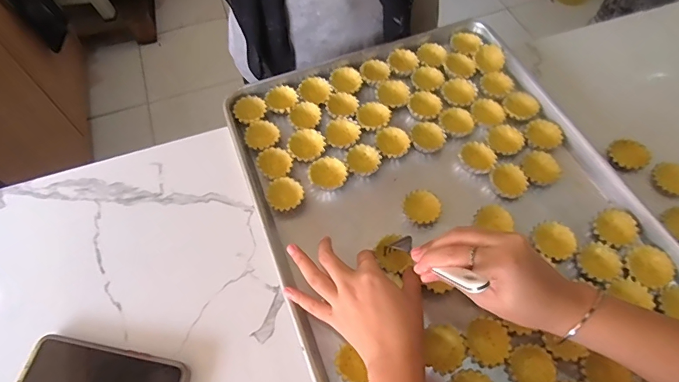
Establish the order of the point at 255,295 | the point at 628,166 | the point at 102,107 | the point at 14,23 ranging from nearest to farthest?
the point at 255,295 < the point at 628,166 < the point at 14,23 < the point at 102,107

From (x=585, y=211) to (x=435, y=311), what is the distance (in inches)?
8.58

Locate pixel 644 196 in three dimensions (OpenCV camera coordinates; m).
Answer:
(0.360, 0.007, 0.503)

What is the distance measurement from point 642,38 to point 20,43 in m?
1.46

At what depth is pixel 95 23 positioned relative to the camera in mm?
1624

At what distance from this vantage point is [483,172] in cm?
51.3

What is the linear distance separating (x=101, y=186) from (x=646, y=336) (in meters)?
0.57

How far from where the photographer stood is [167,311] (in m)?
0.45

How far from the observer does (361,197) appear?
1.669 feet

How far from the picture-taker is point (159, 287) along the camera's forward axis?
18.15 inches

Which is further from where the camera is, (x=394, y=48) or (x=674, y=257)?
(x=394, y=48)

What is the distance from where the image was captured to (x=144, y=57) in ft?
5.55

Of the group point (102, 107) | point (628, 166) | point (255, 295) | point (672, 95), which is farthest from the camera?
point (102, 107)

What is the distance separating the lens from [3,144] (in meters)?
0.95

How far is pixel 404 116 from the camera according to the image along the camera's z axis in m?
0.57

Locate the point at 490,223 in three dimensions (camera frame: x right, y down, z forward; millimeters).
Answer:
(171, 37, 479)

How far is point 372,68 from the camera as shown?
599 mm

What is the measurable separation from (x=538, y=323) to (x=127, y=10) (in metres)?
1.92

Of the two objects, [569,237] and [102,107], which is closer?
[569,237]

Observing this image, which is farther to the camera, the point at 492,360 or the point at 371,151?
the point at 371,151

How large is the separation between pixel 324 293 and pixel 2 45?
120.1 cm

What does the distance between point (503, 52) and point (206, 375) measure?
0.55 metres

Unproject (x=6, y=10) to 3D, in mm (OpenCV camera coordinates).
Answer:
(-915, -496, 1146)
